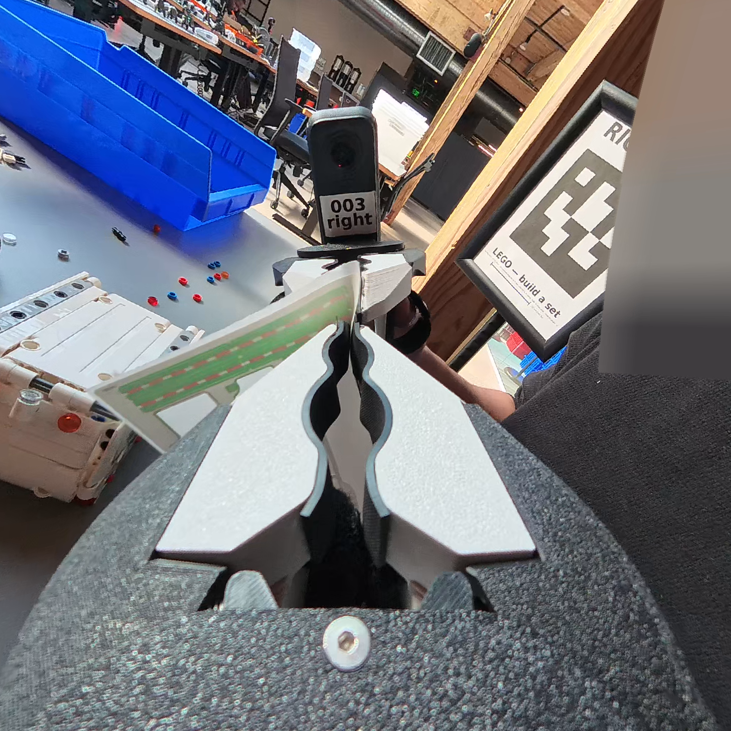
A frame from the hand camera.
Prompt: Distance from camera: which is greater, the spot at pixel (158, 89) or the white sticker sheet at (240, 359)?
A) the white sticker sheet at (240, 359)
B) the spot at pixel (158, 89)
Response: B) the spot at pixel (158, 89)

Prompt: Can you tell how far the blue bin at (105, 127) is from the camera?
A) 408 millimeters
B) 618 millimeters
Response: A) 408 millimeters

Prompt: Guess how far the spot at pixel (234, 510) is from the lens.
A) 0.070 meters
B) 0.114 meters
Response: A) 0.070 meters

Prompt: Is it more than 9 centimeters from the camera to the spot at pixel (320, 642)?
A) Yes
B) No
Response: B) No

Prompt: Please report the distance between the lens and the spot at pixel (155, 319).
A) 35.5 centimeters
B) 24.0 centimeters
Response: B) 24.0 centimeters

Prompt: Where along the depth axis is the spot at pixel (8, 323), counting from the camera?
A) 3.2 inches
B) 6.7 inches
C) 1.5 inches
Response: B) 6.7 inches

